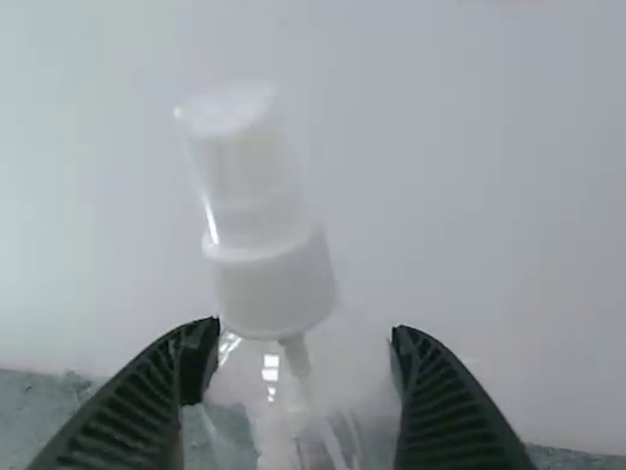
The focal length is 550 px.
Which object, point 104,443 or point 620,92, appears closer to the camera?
point 104,443

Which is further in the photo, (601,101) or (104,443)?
(601,101)

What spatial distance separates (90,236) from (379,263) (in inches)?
10.77

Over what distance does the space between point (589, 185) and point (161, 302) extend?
1.179 ft

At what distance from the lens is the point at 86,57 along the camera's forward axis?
45.4cm

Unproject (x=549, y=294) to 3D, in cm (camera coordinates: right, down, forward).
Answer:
(16.4, 4.1, 39.4)

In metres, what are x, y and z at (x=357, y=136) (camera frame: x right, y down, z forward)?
(0.033, -0.073, 0.405)

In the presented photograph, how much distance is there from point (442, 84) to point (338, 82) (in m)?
0.073

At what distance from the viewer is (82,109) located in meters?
0.475

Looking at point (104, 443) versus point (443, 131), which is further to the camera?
point (443, 131)

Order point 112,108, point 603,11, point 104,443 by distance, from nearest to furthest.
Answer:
point 104,443 < point 603,11 < point 112,108

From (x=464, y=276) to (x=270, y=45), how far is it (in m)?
0.222

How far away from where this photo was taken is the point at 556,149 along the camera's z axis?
14.45 inches

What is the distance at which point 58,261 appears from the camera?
0.531m

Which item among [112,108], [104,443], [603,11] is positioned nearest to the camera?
[104,443]

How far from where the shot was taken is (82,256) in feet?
1.695

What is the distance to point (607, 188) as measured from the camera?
0.365 metres

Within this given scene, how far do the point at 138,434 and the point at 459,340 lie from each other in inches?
14.59

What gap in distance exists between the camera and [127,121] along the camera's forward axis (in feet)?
1.521

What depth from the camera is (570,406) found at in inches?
16.35

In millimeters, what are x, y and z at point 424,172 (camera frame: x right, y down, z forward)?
(80, -45, 398)

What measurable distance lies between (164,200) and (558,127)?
30.9cm

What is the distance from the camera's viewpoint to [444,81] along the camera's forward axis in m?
0.375
